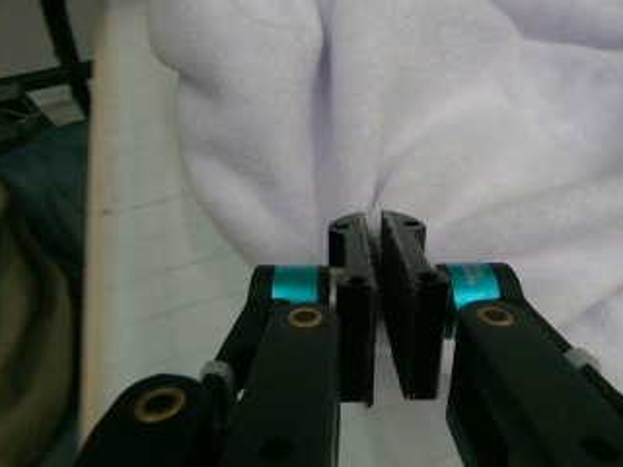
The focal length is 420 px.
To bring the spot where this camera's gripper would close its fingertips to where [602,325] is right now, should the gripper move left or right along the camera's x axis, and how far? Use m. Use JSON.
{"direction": "right", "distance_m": 0.086}

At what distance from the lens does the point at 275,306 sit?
0.272ft

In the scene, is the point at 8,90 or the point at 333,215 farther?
the point at 8,90

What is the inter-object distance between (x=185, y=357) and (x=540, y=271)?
0.128 metres

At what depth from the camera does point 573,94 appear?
0.604 ft

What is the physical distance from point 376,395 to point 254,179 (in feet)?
0.281

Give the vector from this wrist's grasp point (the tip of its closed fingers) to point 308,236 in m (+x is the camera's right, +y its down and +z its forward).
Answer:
(-0.014, -0.005, 0.036)

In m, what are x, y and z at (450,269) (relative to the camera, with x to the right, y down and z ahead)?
(0.028, 0.007, 0.085)

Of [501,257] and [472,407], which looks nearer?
[472,407]

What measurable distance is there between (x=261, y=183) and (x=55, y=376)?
200 mm

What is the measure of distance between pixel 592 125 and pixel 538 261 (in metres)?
0.081

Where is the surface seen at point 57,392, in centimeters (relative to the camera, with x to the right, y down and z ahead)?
(-14.8, 9.3, 25.1)

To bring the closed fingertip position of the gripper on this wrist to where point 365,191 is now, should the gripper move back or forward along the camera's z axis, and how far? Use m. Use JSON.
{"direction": "forward", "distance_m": 0.030}

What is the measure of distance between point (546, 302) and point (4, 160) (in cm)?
40.7

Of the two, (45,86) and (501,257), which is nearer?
(501,257)

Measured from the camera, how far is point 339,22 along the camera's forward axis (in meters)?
0.162

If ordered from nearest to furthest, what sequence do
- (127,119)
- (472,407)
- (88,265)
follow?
(472,407)
(88,265)
(127,119)

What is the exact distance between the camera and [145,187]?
207 millimetres

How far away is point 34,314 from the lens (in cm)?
26.6

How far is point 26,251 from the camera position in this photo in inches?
11.43

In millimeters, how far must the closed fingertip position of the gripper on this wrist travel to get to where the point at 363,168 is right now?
42

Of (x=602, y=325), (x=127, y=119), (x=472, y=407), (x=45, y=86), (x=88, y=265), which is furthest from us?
(x=45, y=86)

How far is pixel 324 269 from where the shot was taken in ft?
0.291

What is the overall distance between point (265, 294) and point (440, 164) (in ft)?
0.337

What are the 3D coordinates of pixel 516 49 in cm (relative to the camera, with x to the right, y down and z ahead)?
(9.4, -8.4, 18.8)

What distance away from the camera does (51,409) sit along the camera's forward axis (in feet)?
0.803

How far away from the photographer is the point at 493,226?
0.139 m
